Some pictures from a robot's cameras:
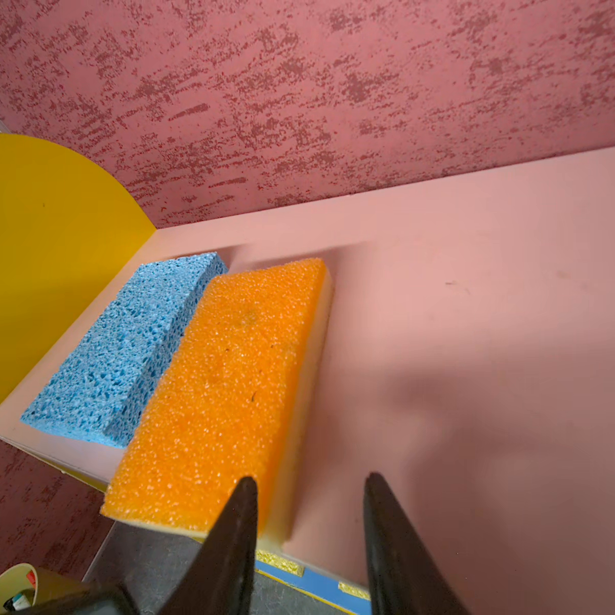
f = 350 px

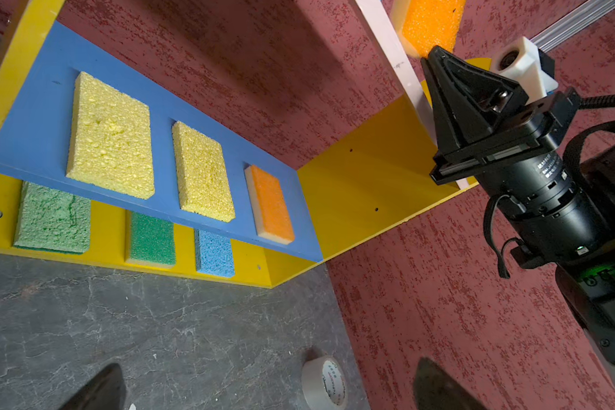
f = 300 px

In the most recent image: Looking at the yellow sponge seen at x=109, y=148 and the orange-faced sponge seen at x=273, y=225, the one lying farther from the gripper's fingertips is the orange-faced sponge.
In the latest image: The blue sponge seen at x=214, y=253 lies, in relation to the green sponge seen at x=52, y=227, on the right side of it in the image.
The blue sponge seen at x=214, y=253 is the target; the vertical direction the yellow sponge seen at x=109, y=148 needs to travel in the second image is down.
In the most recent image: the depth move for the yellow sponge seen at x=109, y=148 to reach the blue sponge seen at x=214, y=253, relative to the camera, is farther
